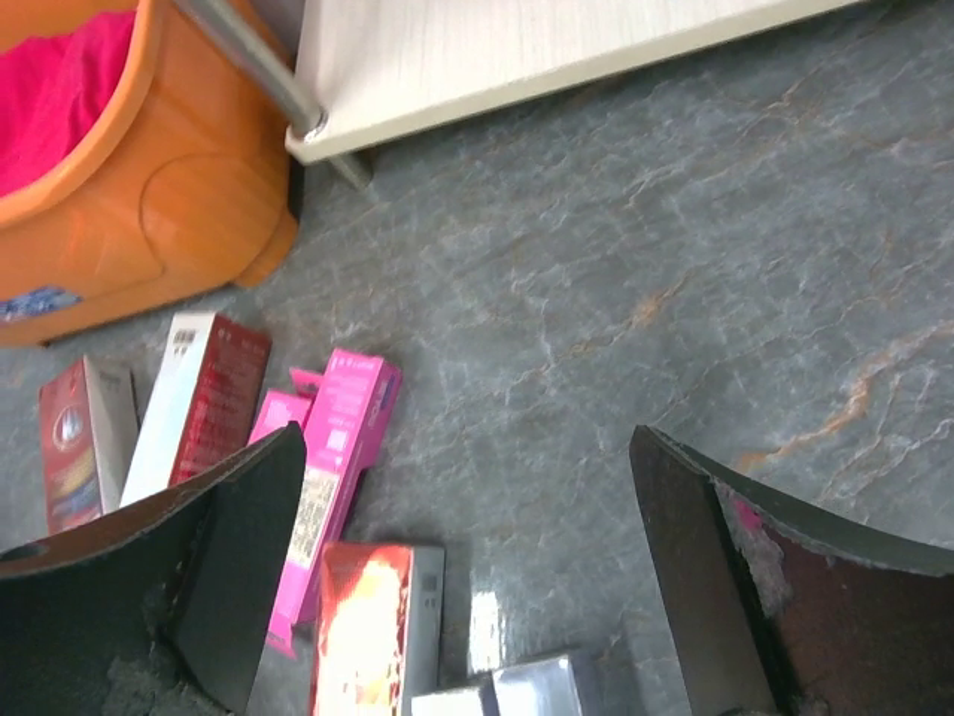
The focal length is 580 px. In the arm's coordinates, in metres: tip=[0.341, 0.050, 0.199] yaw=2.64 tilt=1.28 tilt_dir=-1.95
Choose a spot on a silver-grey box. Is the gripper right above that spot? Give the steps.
Silver-grey box: at (558, 685)
Where the gripper would land: (603, 520)
Gap right in the picture ≈ -0.018 m
Gap up in the picture ≈ -0.074 m
Picture right, in the arm's axes = (cos(yaw), sin(yaw)) = (cos(2.64), sin(2.64)) = (-0.877, 0.481)
Picture up, in the arm's axes = (-sin(yaw), cos(yaw)) = (-0.481, -0.877)
Move = gap right * picture right + gap up * picture up = -0.018 * (-0.877, 0.481) + (-0.074) * (-0.481, -0.877) = (0.051, 0.056) m
New position = tip + move = (0.341, 0.050) + (0.051, 0.056) = (0.392, 0.106) m
Distance to move = sqrt(0.051^2 + 0.056^2) = 0.076 m
Lined up (within 0.02 m)? 0.076 >= 0.02, so no
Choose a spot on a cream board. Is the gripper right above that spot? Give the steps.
Cream board: at (395, 67)
Where the gripper would land: (603, 520)
Gap right in the picture ≈ -0.097 m
Gap up in the picture ≈ 0.289 m
Picture right, in the arm's axes = (cos(yaw), sin(yaw)) = (cos(2.64), sin(2.64)) = (-0.877, 0.481)
Picture up, in the arm's axes = (-sin(yaw), cos(yaw)) = (-0.481, -0.877)
Move = gap right * picture right + gap up * picture up = -0.097 * (-0.877, 0.481) + 0.289 * (-0.481, -0.877) = (-0.054, -0.300) m
New position = tip + move = (0.341, 0.050) + (-0.054, -0.300) = (0.287, -0.250) m
Distance to move = sqrt((-0.054)^2 + (-0.300)^2) = 0.305 m
Lined up (within 0.02 m)? 0.305 >= 0.02, so no
